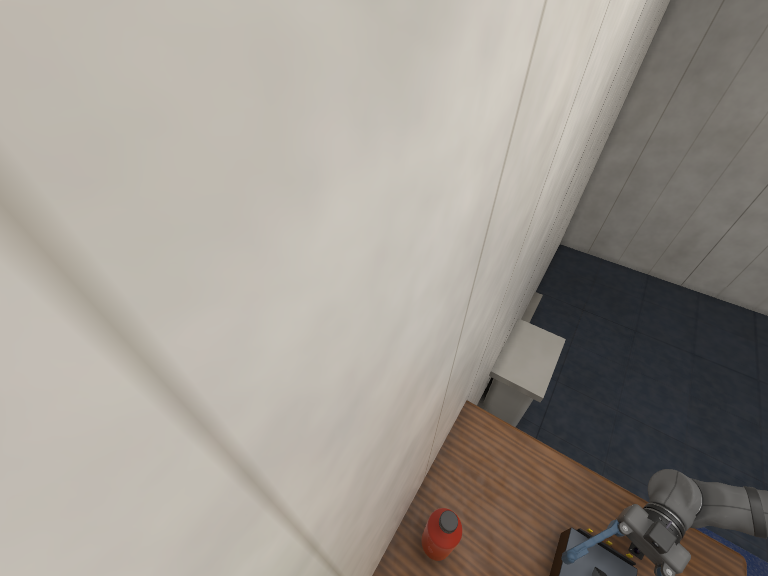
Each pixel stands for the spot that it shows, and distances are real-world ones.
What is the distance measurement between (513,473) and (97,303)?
95.0 cm

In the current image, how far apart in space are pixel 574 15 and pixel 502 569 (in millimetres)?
887

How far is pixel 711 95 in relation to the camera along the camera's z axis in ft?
5.835

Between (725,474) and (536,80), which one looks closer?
(536,80)

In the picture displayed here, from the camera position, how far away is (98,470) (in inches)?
2.97

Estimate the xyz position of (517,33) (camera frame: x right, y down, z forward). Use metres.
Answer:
(0.066, -0.127, 0.178)

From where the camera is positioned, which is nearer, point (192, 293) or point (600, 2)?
point (192, 293)

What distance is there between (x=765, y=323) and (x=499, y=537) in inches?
100.88

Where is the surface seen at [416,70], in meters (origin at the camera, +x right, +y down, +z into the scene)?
(0.010, -0.070, 0.116)

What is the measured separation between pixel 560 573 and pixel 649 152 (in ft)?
7.416

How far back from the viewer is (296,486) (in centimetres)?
17.4

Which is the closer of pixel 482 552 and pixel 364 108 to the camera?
pixel 364 108

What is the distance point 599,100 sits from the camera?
0.699m

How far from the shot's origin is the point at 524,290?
1185 mm

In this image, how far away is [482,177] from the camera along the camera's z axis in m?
0.229

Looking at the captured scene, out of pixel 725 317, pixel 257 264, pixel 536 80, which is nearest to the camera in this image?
pixel 257 264

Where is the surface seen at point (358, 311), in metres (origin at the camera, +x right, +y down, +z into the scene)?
(-0.011, 0.010, 0.153)

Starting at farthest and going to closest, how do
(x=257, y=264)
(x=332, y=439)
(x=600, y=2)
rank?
1. (x=600, y=2)
2. (x=332, y=439)
3. (x=257, y=264)

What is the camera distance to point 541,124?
1.048 feet

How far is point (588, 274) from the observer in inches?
98.18

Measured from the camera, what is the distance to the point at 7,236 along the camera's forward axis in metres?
0.048

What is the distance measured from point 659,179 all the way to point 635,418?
138.2 cm

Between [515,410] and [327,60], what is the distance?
1.753m
